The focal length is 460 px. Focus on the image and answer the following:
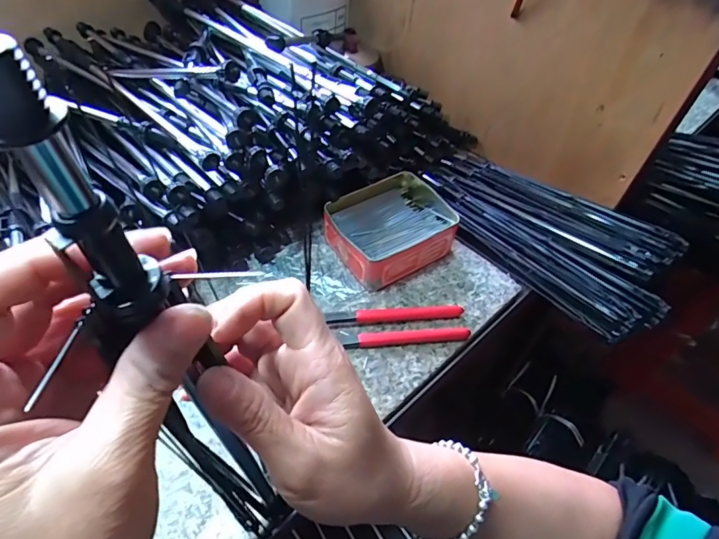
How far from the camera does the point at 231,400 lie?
0.600 feet

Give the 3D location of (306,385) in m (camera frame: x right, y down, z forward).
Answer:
(-0.022, 0.049, 0.195)

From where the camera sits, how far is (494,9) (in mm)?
524

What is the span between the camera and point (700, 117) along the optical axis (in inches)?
25.80

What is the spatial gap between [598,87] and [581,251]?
0.18m

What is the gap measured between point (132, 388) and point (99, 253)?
4.2 cm

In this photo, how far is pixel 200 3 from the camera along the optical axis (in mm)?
586

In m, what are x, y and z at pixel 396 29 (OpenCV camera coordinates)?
(0.053, -0.342, 0.662)

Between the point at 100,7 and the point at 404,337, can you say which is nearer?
the point at 404,337

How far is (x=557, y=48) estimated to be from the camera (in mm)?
509

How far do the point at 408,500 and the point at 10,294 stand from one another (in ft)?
0.59

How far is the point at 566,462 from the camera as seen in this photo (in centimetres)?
97.1

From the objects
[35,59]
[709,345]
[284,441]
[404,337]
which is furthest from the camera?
[709,345]

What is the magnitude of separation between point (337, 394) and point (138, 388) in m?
0.08

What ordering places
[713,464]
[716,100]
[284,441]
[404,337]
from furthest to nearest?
1. [713,464]
2. [716,100]
3. [404,337]
4. [284,441]

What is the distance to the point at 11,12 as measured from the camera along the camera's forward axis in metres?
0.53

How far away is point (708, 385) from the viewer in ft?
4.06

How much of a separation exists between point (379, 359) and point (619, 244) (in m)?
0.29

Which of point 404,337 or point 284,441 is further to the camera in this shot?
point 404,337

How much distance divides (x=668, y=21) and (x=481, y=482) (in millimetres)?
425

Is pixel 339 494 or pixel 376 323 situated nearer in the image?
pixel 339 494

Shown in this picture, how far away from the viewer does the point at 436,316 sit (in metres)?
0.46

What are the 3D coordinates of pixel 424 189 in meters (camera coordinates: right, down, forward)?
(0.074, -0.092, 0.530)
